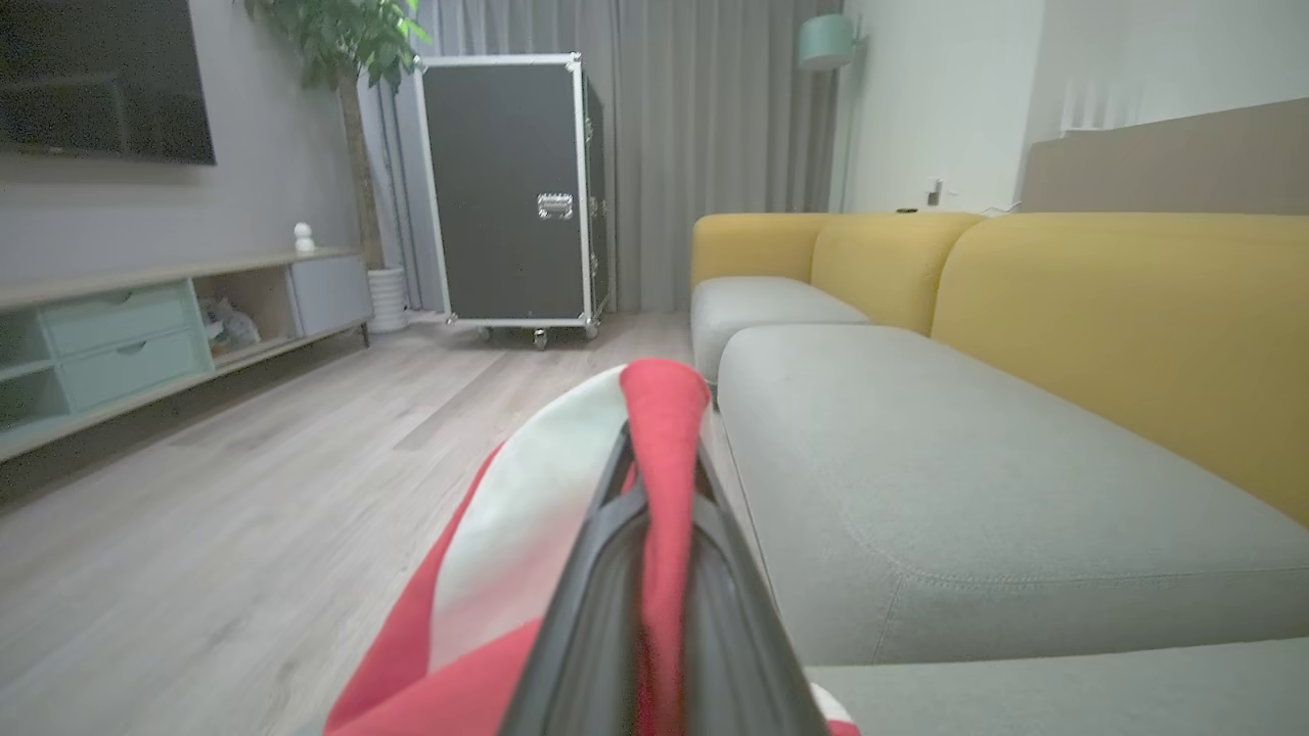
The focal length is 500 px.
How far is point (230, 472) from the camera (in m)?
1.321
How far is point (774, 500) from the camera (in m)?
0.767
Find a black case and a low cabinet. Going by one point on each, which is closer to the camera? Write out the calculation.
Black case: at (507, 188), depth: about 223.2 cm
Low cabinet: at (122, 337), depth: about 133.9 cm
Comparison: 133.9 < 223.2
Closer: low cabinet
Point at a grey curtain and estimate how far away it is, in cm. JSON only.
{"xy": [706, 133], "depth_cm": 318.1}
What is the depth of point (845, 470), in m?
0.645
